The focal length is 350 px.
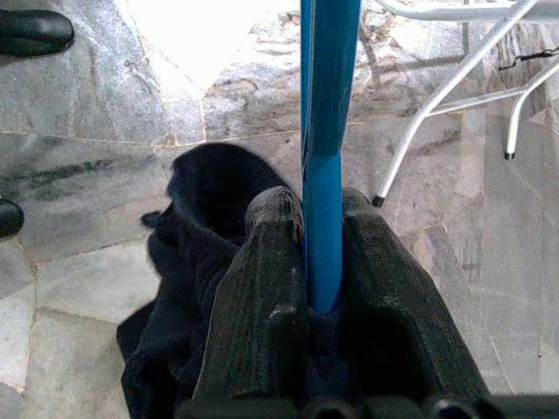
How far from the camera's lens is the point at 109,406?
0.67 metres

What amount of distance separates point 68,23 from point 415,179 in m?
0.85

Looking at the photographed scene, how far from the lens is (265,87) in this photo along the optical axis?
778 mm

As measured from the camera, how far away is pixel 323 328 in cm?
6.6

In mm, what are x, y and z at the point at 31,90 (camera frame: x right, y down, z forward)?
(-427, -199, 609)

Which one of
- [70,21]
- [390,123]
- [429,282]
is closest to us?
[429,282]

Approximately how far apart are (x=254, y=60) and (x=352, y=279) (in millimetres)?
778

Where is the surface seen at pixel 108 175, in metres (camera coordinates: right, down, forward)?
(-0.317, -0.055, 0.658)

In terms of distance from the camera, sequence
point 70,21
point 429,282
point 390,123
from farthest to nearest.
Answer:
point 390,123 > point 70,21 > point 429,282

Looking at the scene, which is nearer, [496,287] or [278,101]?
[278,101]

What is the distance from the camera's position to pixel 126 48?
0.66 metres

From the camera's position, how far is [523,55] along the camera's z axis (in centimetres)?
114.4

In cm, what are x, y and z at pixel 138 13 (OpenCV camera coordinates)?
(-26.7, -36.6, 67.0)

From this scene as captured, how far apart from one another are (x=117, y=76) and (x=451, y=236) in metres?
0.94

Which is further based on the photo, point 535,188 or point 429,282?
point 535,188

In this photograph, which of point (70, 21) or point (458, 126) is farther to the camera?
point (458, 126)

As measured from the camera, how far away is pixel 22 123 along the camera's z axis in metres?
0.61

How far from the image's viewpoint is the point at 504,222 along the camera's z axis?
1112mm

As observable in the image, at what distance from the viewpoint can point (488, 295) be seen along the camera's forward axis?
42.70 inches

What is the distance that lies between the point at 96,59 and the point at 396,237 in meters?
0.73

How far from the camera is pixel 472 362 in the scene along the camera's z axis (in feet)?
0.18

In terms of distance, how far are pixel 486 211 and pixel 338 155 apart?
1.19 meters

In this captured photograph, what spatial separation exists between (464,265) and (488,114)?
0.47 metres
